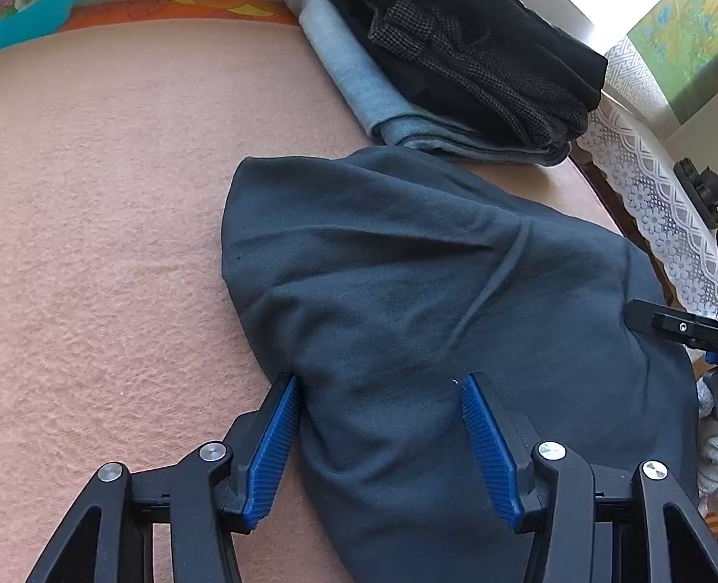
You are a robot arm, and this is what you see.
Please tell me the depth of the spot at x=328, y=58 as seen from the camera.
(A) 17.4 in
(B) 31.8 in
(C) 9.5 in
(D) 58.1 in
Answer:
(C) 9.5 in
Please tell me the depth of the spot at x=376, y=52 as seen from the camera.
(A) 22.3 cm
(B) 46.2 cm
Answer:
(A) 22.3 cm
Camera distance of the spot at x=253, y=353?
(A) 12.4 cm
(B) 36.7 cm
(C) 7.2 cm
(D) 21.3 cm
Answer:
(A) 12.4 cm
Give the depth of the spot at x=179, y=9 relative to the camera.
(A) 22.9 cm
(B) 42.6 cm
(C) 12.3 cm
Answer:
(A) 22.9 cm
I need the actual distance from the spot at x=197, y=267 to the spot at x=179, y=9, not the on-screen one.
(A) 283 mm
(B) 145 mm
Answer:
(A) 283 mm
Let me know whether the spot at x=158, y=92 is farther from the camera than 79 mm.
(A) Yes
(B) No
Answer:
(A) Yes
